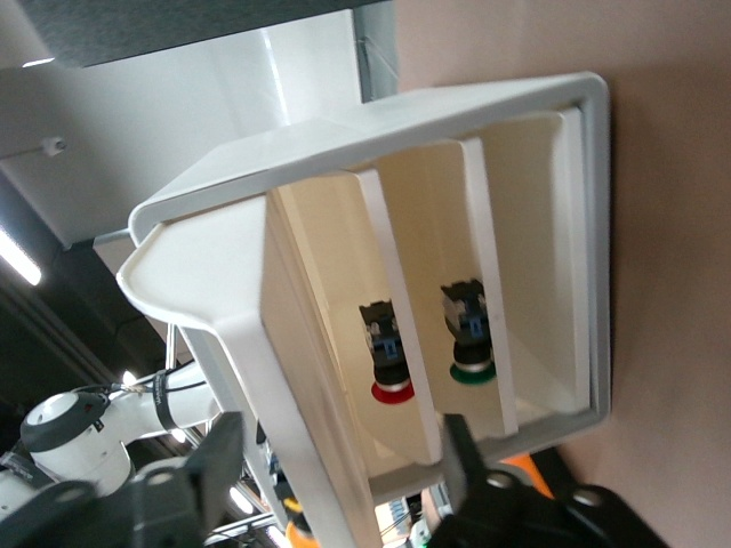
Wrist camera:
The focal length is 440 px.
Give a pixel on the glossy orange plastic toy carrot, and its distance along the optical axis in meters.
The camera can't see the glossy orange plastic toy carrot from here.
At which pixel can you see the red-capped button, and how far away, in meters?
(388,360), 0.34 m
